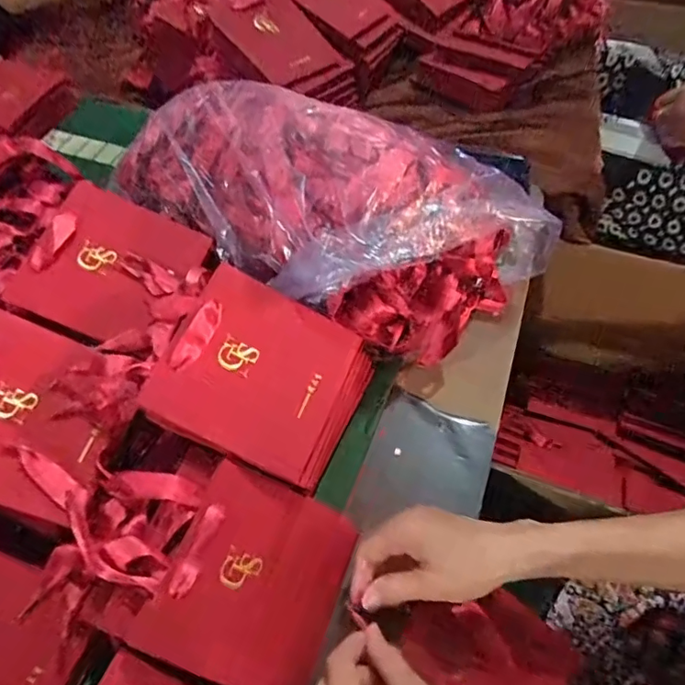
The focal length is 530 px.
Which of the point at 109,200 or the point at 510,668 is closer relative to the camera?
the point at 510,668

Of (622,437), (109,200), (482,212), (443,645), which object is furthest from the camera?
(622,437)

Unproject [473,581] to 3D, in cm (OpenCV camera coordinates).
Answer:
(9.1, 16.7, 37.0)

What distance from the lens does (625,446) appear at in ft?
2.59

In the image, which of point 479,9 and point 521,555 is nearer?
point 521,555

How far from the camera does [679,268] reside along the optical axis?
71.2 cm

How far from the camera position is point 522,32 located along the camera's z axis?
0.85m

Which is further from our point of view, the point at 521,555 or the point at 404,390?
the point at 404,390

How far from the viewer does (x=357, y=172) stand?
1.617 ft

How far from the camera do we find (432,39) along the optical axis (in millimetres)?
804

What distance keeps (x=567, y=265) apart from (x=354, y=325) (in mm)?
435

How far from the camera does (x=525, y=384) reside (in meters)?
0.94

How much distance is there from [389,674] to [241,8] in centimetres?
75.9

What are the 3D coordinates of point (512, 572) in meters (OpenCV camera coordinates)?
(0.117, 0.158, 0.364)

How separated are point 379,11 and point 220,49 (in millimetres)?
260

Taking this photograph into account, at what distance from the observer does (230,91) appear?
0.56 metres

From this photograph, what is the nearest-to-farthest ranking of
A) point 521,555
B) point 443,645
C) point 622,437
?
point 521,555
point 443,645
point 622,437

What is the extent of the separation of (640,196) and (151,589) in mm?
807

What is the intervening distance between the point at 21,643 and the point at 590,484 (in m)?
0.68

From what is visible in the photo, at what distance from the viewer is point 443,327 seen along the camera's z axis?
0.50m

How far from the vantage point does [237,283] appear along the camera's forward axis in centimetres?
45.1

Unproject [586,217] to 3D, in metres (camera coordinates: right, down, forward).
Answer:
(0.335, -0.172, 0.728)

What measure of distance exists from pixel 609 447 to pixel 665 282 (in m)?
0.25
